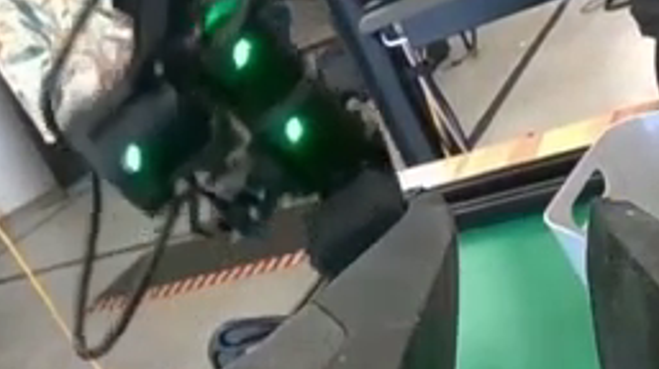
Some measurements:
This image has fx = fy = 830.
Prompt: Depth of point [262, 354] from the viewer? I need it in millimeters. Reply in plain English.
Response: Depth: 70 mm.

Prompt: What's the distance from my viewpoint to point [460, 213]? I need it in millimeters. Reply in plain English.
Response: Roughly 719 mm.

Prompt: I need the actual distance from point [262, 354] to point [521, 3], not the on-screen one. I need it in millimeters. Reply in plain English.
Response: About 975 mm apart.

